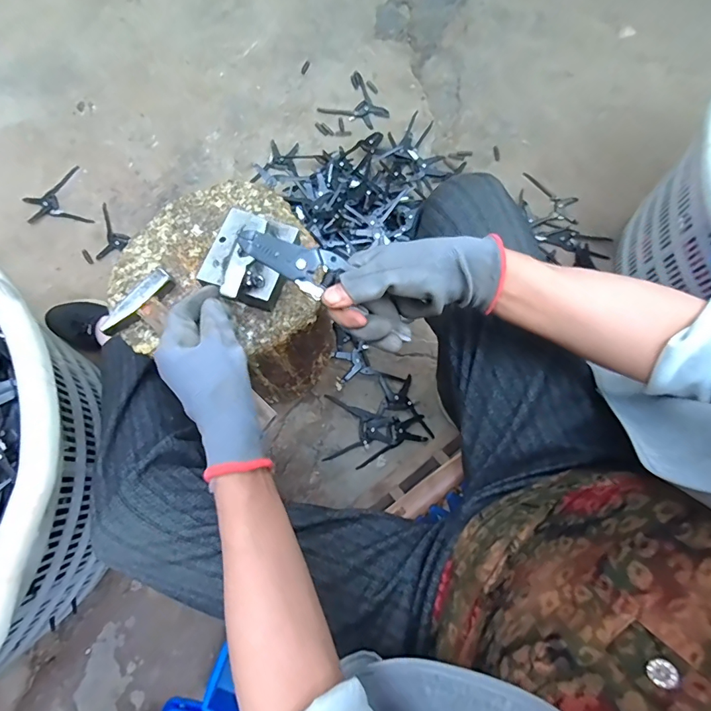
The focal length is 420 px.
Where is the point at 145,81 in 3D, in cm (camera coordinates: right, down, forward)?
(-47.5, -62.2, 95.8)

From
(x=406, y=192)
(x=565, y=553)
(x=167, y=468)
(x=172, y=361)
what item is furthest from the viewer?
(x=406, y=192)

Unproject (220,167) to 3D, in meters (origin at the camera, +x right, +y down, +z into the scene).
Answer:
(-0.286, -0.398, 0.896)

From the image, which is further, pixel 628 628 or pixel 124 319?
pixel 124 319

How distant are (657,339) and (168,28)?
1.223 metres

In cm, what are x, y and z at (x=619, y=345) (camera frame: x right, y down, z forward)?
(20.5, -0.8, 32.7)

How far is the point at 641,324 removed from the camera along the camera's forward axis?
0.316 metres

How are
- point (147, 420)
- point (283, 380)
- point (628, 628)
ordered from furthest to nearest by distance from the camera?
point (283, 380) > point (147, 420) > point (628, 628)

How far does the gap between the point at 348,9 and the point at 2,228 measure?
91.2cm

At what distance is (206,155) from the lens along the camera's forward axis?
0.903 meters

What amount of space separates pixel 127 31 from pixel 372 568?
126.0 centimetres

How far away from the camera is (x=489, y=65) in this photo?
944 mm

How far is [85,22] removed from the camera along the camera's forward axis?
39.50 inches

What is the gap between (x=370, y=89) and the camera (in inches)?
37.43

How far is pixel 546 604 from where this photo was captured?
0.256m

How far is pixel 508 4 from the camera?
0.977 meters

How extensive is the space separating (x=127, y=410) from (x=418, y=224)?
42.8cm

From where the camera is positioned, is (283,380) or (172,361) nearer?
(172,361)

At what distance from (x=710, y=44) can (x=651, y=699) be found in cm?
132.5

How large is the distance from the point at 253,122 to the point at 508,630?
99.9 centimetres

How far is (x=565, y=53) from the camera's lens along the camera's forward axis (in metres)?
0.958

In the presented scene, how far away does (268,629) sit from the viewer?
0.895 ft

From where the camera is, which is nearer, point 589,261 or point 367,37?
point 589,261
